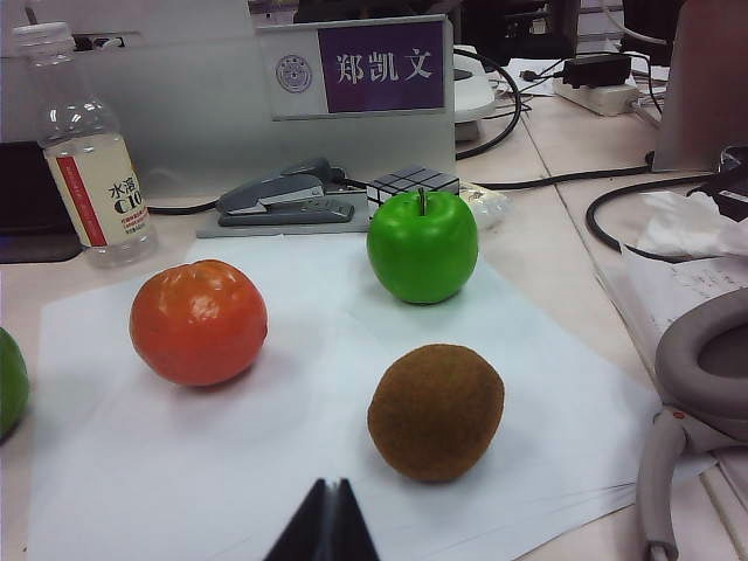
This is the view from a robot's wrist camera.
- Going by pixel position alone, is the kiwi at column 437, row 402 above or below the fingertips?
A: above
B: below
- A: above
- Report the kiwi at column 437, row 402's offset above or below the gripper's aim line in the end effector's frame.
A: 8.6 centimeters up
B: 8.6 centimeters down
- B: 8.6 centimeters down
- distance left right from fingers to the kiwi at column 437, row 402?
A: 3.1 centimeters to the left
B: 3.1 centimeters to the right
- B: 3.1 centimeters to the right
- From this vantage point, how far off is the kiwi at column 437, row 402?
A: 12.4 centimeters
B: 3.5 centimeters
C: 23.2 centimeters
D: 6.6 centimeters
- C: 23.2 centimeters
